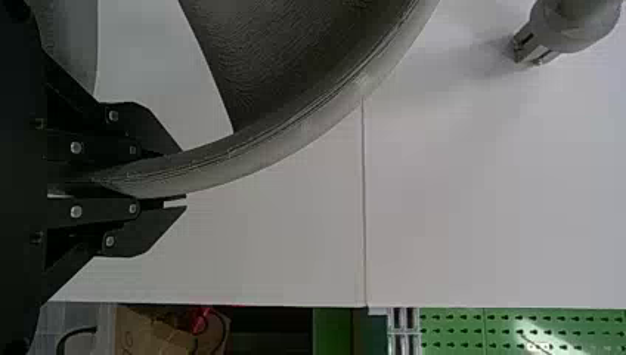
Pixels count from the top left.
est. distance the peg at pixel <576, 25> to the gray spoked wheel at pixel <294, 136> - 332 mm
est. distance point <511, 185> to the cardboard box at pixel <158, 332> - 727 mm
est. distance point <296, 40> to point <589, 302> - 415 mm
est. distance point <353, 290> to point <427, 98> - 237 mm
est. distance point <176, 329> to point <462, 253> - 631 mm
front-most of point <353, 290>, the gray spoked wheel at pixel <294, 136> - The gray spoked wheel at pixel <294, 136>
